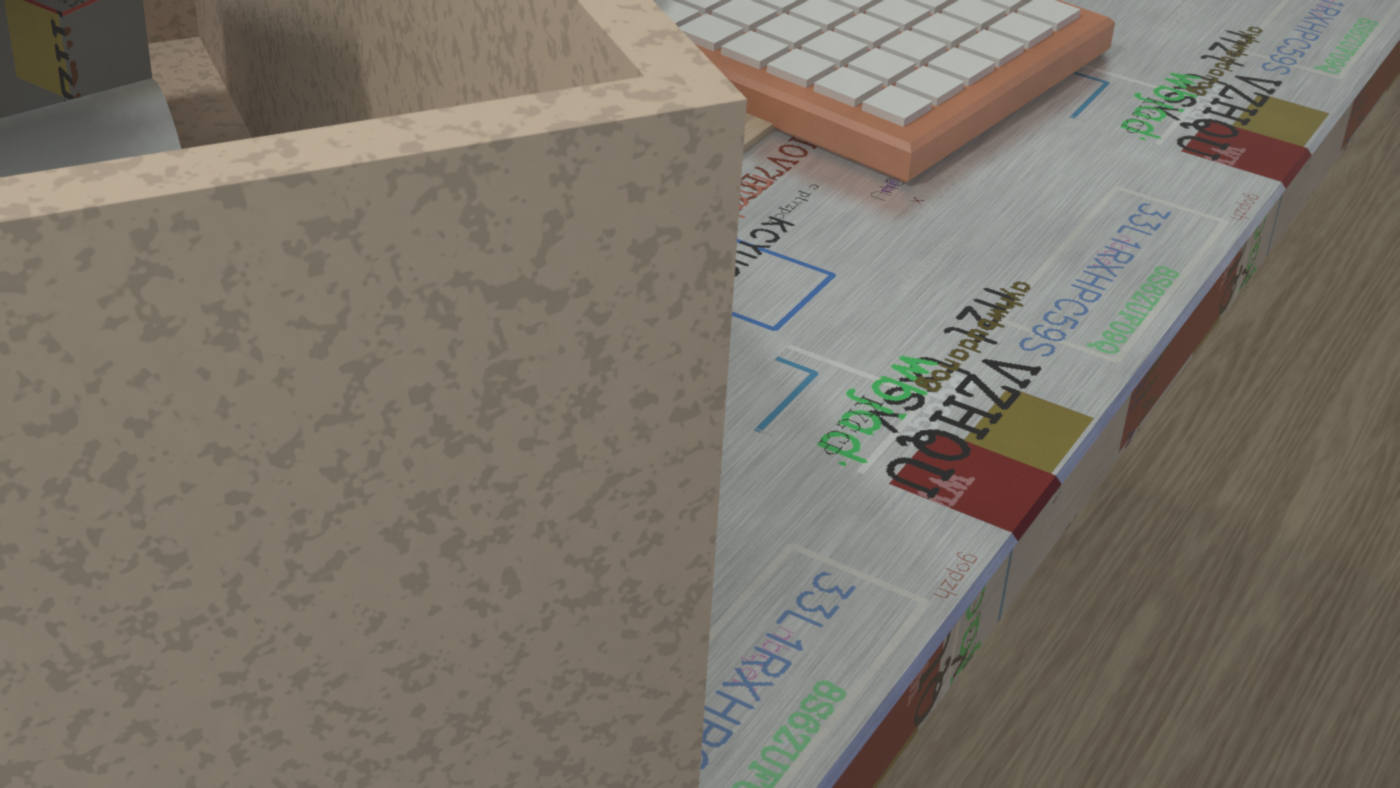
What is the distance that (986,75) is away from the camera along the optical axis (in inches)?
26.19

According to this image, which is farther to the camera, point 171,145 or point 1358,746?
point 1358,746

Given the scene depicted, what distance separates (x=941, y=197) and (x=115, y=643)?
0.37 metres

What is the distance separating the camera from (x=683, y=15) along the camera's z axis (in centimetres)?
68.4

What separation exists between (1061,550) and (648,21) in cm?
143.0

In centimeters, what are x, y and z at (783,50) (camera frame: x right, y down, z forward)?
(2.8, -11.4, 66.8)

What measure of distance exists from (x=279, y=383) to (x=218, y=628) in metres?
0.05

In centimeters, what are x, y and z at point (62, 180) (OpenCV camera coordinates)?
(-8.6, -2.9, 27.3)

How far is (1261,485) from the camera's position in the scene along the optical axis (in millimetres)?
1791

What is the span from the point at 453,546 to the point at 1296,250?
1.93 metres

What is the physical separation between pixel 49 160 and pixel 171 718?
21.0 centimetres

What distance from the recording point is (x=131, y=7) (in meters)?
0.55

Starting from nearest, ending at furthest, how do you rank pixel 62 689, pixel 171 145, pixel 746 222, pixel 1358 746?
pixel 62 689 → pixel 171 145 → pixel 746 222 → pixel 1358 746

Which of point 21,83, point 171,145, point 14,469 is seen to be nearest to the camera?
point 14,469

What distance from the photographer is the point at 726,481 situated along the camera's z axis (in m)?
0.51

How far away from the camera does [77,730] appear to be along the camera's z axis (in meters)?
0.32

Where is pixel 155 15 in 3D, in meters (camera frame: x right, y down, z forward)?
(-0.181, -0.126, 0.668)

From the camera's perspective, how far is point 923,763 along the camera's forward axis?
1495 mm

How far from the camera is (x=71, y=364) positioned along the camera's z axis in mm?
280

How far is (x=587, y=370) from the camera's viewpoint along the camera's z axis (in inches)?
12.53

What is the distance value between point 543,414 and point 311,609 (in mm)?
49

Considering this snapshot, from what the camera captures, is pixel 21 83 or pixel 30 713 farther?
pixel 21 83

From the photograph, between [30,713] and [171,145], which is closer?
[30,713]
